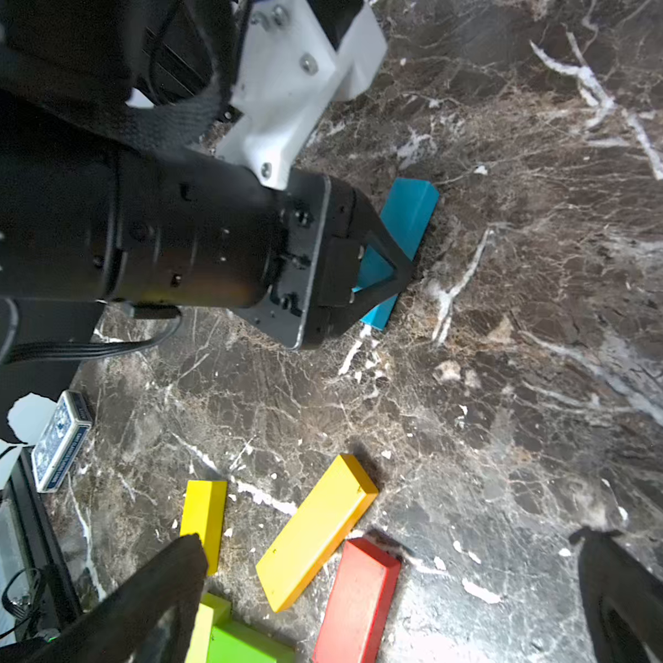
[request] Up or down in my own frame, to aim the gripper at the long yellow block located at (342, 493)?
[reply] Down.
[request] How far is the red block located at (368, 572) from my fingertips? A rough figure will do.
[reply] 12 centimetres.
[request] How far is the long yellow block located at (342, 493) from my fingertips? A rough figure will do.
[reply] 13 centimetres.
